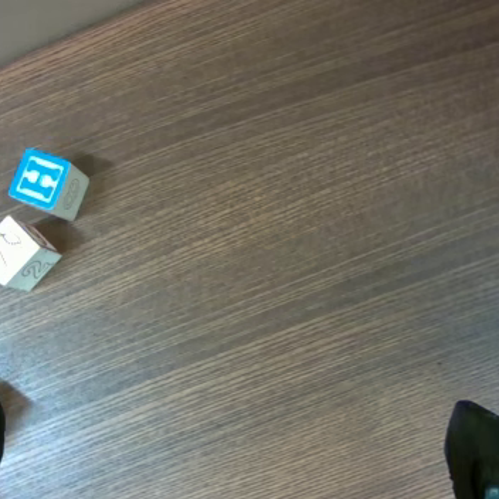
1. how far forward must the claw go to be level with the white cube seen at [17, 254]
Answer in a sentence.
Only counting the approach direction, the white cube seen at [17, 254] is forward of the fingertip plane by 16.3 centimeters.
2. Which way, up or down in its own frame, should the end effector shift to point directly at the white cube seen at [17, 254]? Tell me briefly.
It's down in the gripper's frame.
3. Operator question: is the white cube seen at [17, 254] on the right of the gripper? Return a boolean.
False
